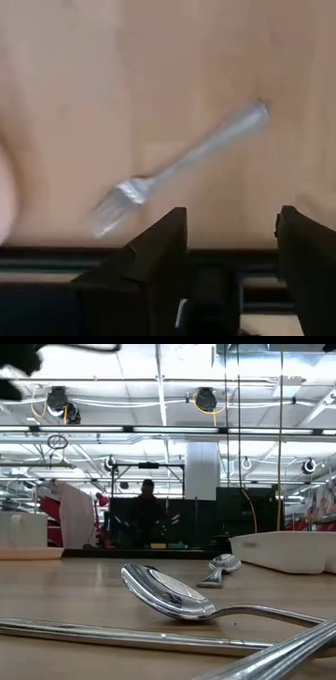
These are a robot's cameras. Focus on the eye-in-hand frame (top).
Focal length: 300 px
Say whether the lone fork at pixel (172,170) is left of the gripper. Answer: yes
Along the line the hand is pointing, how far ahead of the fingertips does the lone fork at pixel (172,170) lie? [centimetres] Reply in plain English. Answer: The fingertips would draw level with the lone fork at pixel (172,170) after a forward move of 16.4cm.
